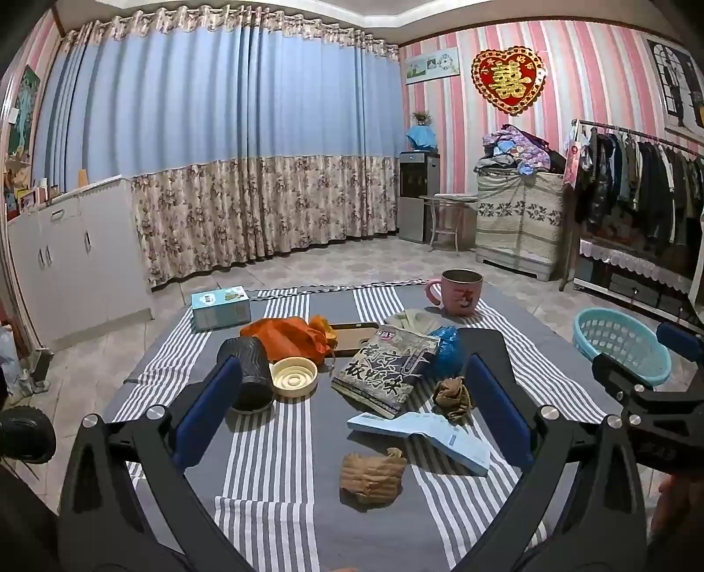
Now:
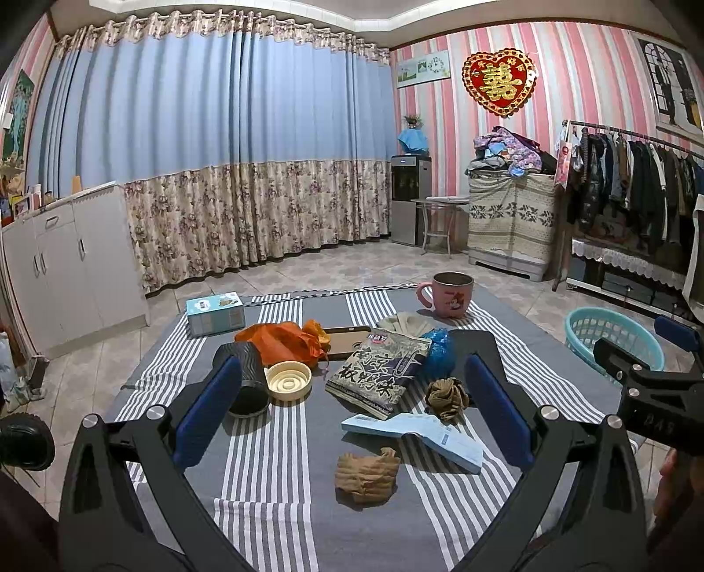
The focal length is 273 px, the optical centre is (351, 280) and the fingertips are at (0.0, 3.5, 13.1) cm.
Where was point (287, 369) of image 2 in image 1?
[293, 365]
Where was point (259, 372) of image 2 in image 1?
[264, 367]
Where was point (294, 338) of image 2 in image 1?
[300, 334]
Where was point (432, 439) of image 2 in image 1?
[439, 440]
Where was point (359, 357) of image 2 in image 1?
[366, 354]
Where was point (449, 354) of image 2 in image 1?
[457, 353]
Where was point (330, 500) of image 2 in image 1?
[334, 501]
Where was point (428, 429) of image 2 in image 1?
[435, 429]
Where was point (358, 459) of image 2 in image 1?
[364, 459]
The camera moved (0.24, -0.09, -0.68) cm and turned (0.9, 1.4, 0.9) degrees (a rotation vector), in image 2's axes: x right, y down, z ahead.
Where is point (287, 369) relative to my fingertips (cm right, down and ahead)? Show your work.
Match in image 1: (293, 365)
Lens distortion: small
Without the rotation = (293, 365) rotated by (-0.9, -1.4, -0.9) degrees = (287, 371)
Parallax in y = 371 − 369 = 2 px, too small to triangulate
Depth ≈ 34.4 cm
Right of the camera ≈ -8.5 cm
Down from the camera ≈ 11.9 cm
Offset = (right, down, depth) − fingertips = (-8.5, 11.9, 34.4) − (0.0, 3.5, 13.1) = (-8.5, 8.4, 21.3) cm
Would closing now pinch that exact spot? no
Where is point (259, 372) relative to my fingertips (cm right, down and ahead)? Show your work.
Match in image 1: (264, 367)
Lens distortion: small
Without the rotation = (264, 367) rotated by (-0.9, -1.4, -0.9) degrees = (258, 374)
Parallax in y = 374 − 372 = 2 px, too small to triangulate
Depth ≈ 28.3 cm
Right of the camera ≈ -10.4 cm
Down from the camera ≈ 10.4 cm
Offset = (right, down, depth) − fingertips = (-10.4, 10.4, 28.3) − (0.0, 3.5, 13.1) = (-10.4, 6.9, 15.2) cm
Would closing now pinch that exact spot? no
